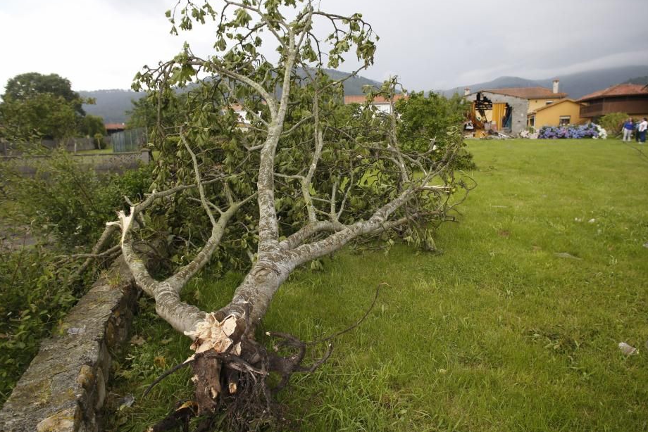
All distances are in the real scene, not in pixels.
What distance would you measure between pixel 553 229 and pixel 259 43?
16.7 feet

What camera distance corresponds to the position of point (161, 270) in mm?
3932

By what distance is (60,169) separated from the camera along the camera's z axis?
4070mm

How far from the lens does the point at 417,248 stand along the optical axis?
4551 mm

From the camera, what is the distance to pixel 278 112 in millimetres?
3934

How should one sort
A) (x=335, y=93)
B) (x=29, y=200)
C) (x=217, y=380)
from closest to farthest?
(x=217, y=380)
(x=29, y=200)
(x=335, y=93)

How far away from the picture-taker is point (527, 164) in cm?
1207

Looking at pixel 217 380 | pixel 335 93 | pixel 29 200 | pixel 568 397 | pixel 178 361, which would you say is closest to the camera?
pixel 217 380

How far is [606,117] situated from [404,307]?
37.5 metres

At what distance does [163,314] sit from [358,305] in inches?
67.1

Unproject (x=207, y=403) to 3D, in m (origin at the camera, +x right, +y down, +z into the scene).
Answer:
(-0.59, 0.96, 1.81)

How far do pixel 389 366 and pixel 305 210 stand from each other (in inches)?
88.5

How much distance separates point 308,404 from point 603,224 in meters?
5.60

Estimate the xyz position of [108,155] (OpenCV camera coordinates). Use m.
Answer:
(-4.27, -1.21, 7.02)

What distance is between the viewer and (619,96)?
4339 cm

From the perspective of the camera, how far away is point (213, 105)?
4.57 meters

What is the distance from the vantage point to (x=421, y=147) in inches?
344

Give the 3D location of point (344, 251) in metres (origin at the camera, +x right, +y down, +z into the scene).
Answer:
(0.27, 0.47, 4.72)

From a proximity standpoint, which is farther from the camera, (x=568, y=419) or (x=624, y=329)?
(x=624, y=329)

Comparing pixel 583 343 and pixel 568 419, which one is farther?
pixel 583 343

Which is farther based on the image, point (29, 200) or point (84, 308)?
point (29, 200)

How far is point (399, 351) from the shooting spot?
2.66 meters

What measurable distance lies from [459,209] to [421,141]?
9.66 feet
